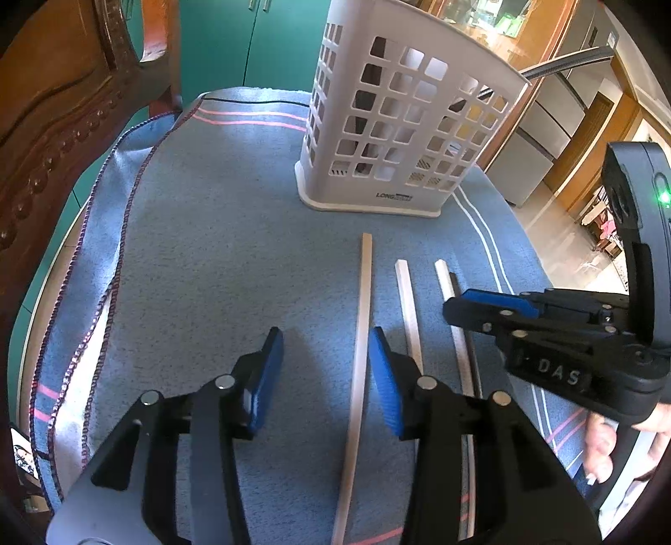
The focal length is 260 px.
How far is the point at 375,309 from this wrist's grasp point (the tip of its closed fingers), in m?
0.039

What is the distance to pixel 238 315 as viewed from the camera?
126 millimetres

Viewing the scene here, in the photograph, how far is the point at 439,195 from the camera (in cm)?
20.2

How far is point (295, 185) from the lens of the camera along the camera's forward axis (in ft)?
0.651

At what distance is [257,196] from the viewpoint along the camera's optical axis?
18.0cm

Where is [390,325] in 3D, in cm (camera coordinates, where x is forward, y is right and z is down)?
(14.7, 3.9, 3.2)

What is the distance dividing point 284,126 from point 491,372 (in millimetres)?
274

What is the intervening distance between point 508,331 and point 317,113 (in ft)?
0.556

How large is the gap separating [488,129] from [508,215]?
0.142 m

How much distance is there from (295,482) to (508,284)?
22.2 centimetres

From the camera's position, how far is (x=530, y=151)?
104.5cm

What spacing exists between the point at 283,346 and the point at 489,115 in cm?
20.3

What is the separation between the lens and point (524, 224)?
135.9 centimetres

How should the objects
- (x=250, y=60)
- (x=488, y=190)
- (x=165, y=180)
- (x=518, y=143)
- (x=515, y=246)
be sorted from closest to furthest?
(x=165, y=180)
(x=515, y=246)
(x=488, y=190)
(x=250, y=60)
(x=518, y=143)

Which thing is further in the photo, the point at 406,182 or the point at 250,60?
the point at 250,60

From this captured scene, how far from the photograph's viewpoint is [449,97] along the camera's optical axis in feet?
0.397

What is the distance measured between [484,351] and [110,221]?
0.276m

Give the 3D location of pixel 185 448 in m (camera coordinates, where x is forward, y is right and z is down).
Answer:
(0.081, -0.061, 0.078)

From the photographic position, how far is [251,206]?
0.564 ft

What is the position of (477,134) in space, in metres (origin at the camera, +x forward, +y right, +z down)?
(0.148, 0.114, -0.102)

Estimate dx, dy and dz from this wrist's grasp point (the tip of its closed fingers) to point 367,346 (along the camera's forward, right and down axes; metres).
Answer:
(0.003, 0.023, 0.006)

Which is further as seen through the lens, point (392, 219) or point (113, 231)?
point (392, 219)

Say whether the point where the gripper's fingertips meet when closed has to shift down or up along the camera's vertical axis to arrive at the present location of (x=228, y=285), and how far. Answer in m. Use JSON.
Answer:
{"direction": "up", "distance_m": 0.027}

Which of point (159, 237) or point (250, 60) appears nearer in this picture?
point (159, 237)

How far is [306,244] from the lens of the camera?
16.7 centimetres

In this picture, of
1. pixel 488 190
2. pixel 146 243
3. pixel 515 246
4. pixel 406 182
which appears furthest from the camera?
pixel 488 190

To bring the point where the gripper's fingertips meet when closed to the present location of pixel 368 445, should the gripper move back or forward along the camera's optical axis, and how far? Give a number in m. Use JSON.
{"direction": "back", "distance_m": 0.026}
